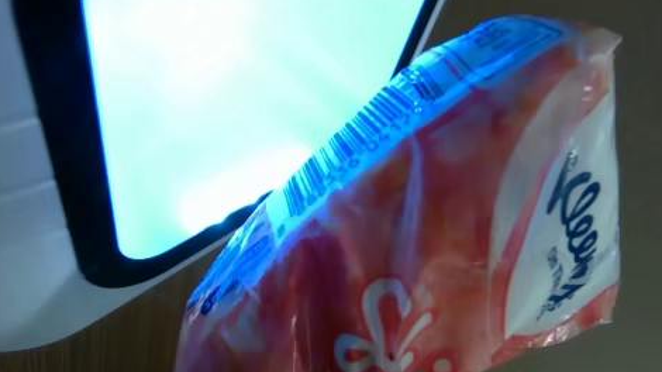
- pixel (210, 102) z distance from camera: 7.7 cm
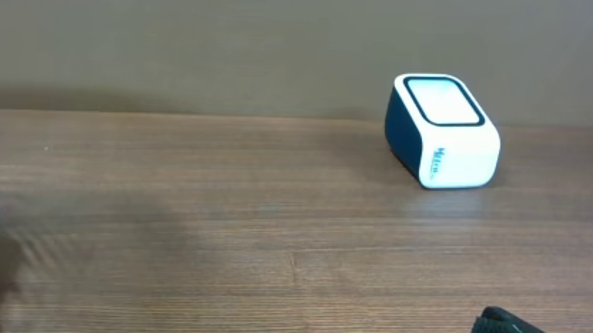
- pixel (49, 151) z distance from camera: 48.7 cm
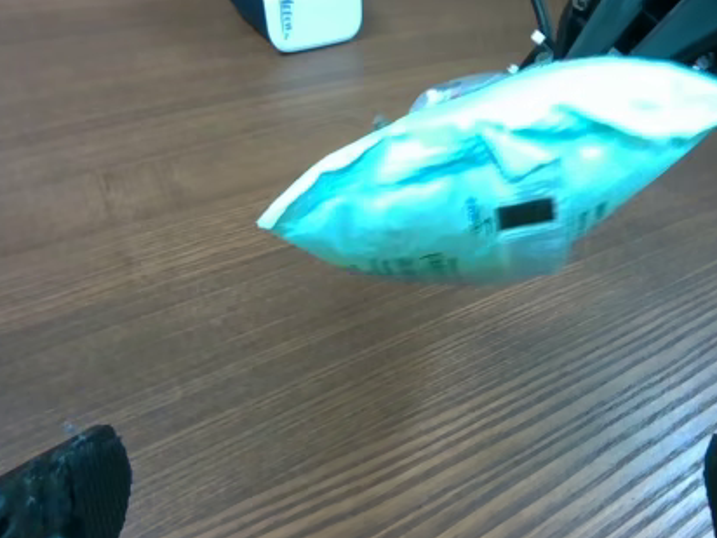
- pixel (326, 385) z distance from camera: 25.6 cm
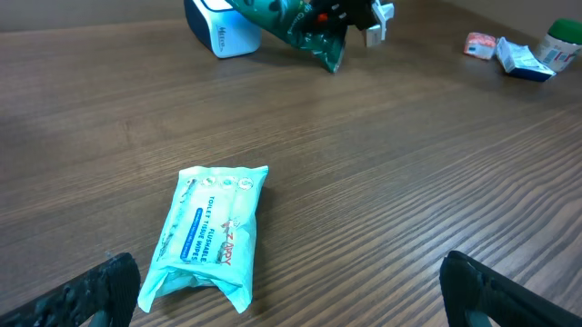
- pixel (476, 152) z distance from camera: 37.2 cm
